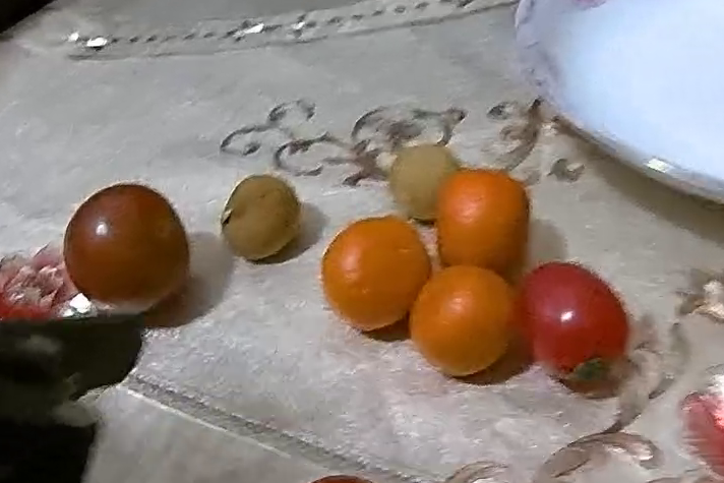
[request] What's the grasp width for the dark red tomato seen at 572,321? Measure in centimetres. Number only.
[reply] 3.3
[request] From where this photo was taken, how far away is the dark red tomato seen at 572,321? Measure in centimetres. Number only.
[reply] 18.8
